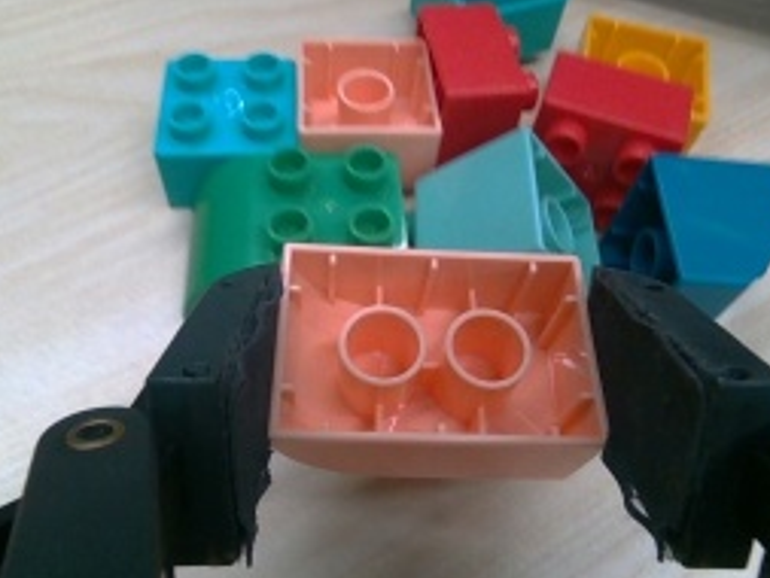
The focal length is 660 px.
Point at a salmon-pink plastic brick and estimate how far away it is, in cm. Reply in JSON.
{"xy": [369, 104], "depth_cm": 16.1}
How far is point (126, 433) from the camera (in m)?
0.07
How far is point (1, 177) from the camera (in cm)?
16.3
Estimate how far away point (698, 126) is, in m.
0.16
